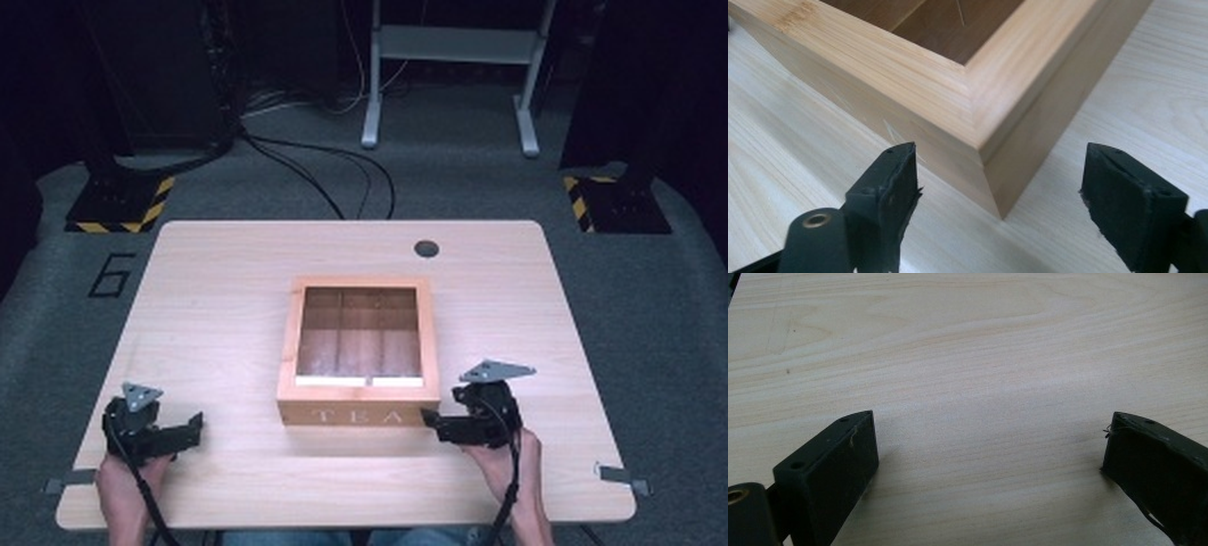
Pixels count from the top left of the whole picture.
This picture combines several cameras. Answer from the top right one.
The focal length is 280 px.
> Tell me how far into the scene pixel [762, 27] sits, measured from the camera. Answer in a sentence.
From the lens, pixel [762, 27] is about 6.1 in away.
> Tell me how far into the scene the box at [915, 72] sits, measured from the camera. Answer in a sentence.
From the lens, the box at [915, 72] is about 4.1 in away.
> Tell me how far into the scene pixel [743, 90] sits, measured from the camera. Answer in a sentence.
From the lens, pixel [743, 90] is about 10.1 in away.
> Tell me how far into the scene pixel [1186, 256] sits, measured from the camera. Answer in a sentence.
From the lens, pixel [1186, 256] is about 2.5 in away.
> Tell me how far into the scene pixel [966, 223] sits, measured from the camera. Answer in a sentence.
From the lens, pixel [966, 223] is about 6.3 in away.
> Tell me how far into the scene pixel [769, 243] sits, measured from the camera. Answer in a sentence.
From the lens, pixel [769, 243] is about 7.0 in away.
